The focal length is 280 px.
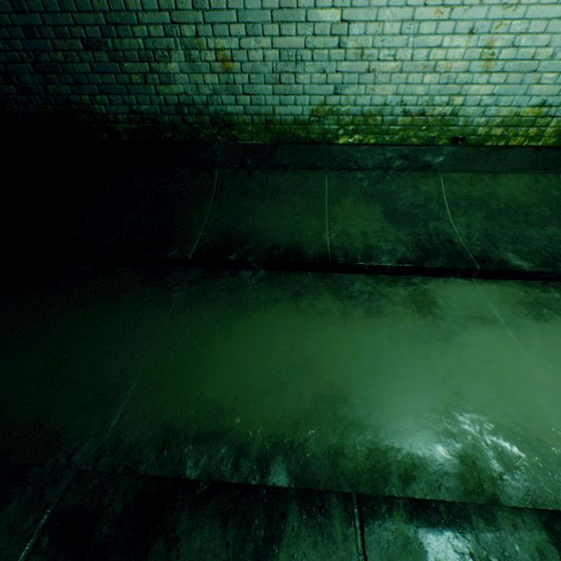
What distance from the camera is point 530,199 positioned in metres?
2.96

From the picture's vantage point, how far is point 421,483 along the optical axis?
1329 mm

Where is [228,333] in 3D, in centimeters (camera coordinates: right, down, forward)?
(-38, 38, 202)

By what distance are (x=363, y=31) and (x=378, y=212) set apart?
1.63 meters

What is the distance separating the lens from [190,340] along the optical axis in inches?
77.8

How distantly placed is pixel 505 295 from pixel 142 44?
4.03 m

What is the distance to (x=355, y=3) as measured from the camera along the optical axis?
244 cm

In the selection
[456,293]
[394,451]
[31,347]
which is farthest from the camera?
[456,293]

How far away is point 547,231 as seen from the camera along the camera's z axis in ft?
8.93

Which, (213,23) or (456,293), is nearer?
(456,293)

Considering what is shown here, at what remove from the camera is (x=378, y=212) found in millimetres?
2943

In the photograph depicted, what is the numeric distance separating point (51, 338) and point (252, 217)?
1.96 m

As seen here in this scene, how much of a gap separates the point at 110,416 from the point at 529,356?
104 inches

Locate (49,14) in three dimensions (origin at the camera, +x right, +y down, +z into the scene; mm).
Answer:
(-2171, -2501, 2637)

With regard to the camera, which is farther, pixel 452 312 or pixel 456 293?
pixel 456 293

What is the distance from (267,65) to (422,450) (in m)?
3.39

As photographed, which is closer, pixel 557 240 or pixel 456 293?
pixel 456 293

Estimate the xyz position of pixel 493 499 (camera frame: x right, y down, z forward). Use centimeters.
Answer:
(98, 100, 128)

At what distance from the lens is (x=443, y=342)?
1.95 meters

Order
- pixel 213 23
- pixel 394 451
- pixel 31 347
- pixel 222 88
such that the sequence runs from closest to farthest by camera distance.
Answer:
pixel 394 451
pixel 31 347
pixel 213 23
pixel 222 88

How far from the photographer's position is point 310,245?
2.63m

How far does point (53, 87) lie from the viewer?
3025 millimetres

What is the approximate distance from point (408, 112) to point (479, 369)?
2.60m
